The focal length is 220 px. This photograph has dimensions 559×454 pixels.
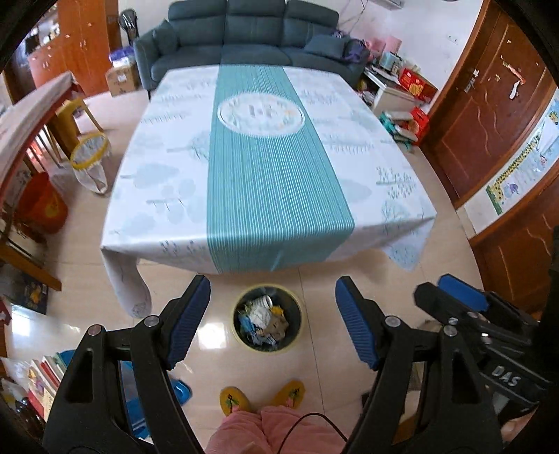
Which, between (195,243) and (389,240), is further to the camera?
(389,240)

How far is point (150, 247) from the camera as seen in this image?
312mm

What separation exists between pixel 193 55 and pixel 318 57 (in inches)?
49.26

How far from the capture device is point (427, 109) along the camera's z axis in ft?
5.65

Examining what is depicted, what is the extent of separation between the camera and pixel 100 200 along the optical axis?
3.539ft

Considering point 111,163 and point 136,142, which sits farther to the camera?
point 111,163

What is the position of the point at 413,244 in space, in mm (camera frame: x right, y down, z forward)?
(390, 64, 511)

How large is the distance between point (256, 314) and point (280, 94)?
800 mm

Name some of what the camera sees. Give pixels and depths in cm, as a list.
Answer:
- trash bin (267, 321): 79.3 cm
- dark sofa (252, 38): 177.8 cm
- table (273, 168): 41.9 cm

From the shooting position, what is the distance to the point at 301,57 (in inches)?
66.16

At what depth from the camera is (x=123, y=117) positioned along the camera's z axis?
1.53 meters

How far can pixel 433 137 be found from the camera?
1.90m

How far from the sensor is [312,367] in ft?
2.70

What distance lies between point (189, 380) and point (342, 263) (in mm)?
973

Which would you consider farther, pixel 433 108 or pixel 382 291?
pixel 433 108

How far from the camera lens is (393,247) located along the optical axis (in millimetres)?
558

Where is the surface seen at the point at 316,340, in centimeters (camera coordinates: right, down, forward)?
(19.5, 56.2, 89.0)

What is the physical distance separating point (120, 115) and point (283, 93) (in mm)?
1948
